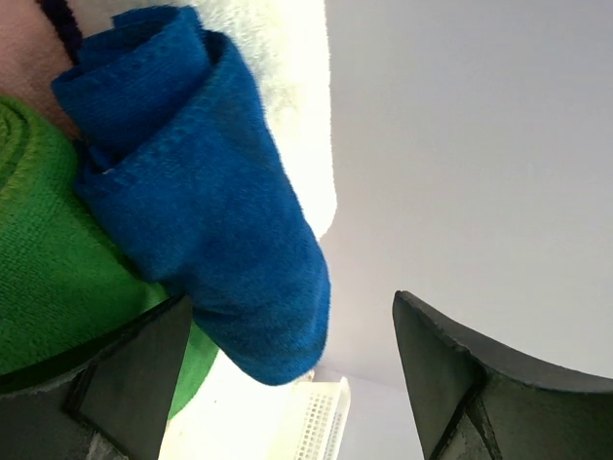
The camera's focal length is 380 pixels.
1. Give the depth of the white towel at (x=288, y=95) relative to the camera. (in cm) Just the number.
18.7
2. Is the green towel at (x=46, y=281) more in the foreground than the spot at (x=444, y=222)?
Yes.
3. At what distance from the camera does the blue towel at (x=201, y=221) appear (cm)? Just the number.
12.1
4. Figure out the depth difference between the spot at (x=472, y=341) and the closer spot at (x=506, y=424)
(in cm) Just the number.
2.8
